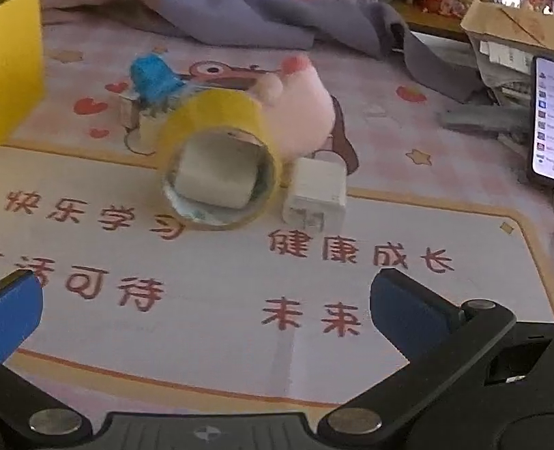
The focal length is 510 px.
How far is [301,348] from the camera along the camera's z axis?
29.0 cm

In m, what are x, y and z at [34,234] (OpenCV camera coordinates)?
(-0.164, 0.010, 0.320)

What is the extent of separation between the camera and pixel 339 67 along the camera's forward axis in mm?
593

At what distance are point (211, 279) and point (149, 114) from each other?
164mm

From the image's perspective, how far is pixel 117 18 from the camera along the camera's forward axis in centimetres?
61.7

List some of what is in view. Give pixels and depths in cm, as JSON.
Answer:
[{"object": "small blue toy", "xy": [156, 77], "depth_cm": 41.7}, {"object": "pink plush toy", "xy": [301, 111], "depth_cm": 38.1}, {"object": "white charger plug", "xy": [316, 200], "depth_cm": 35.3}, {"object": "yellow tape roll", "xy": [224, 161], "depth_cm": 33.6}]

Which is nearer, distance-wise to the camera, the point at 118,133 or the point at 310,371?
the point at 310,371

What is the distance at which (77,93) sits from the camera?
1.529ft

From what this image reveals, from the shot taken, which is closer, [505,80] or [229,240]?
[229,240]

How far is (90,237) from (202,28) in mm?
350

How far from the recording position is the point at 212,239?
1.136 feet

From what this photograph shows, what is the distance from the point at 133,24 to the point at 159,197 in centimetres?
34.9

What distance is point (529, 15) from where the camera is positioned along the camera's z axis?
56.6cm

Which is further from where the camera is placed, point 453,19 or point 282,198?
point 453,19

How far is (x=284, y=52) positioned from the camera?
1.980 ft

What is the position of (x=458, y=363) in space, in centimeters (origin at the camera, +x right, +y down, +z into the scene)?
(2.9, 2.2, 7.4)

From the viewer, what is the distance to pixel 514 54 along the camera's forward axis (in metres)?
0.505

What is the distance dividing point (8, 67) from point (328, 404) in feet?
1.175
